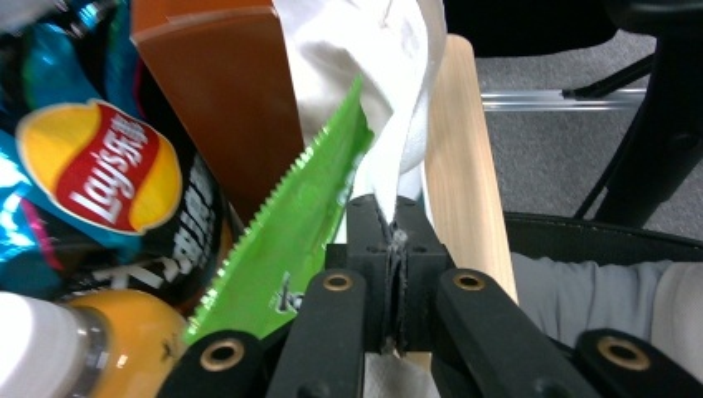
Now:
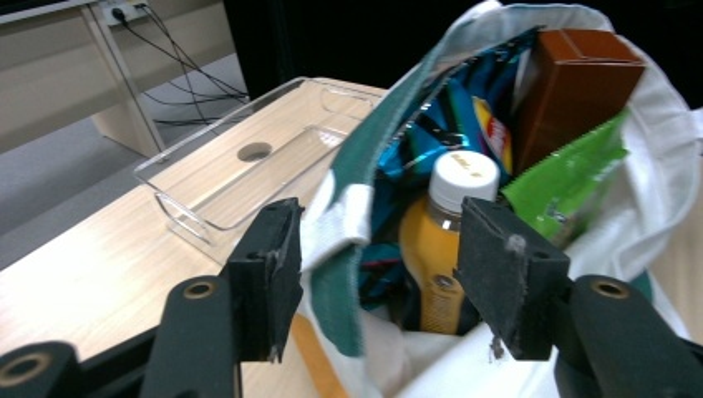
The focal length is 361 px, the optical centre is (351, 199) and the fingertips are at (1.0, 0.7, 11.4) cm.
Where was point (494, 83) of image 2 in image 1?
[110, 65]
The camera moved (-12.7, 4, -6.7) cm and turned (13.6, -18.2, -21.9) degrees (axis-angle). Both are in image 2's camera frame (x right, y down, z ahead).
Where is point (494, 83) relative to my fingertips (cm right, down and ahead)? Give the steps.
In image 1: (110, 65)
Lens distortion: small
With the camera's turn undone = (110, 65) rotated by (-13.6, 18.2, 21.9) degrees = (297, 120)
Parallax in x = 297 - 494 = -197 px
Pixels from centre = 297 - 351 = -54 px
Depth = (focal length × move right - pixels from centre × move ahead) / parallax = (361 × (-12.7) - (-54) × (-6.7)) / (-197) = (-4584.7 - 361.8) / (-197) = -4946.5 / (-197) = 25.1 cm
Right of the camera = (x - centre x) × depth / focal length = (494 - 351) × 25.1 / 361 = 9.9 cm
Down from the camera = (y - centre y) × depth / focal length = (83 - 199) × 25.1 / 361 = -8.1 cm
From the fingertips = (right, down, depth) - fingertips = (9.9, -8.1, 25.1) - (1.0, 0.7, 11.4) = (8.9, -8.8, 13.7) cm
Between the fingers? no
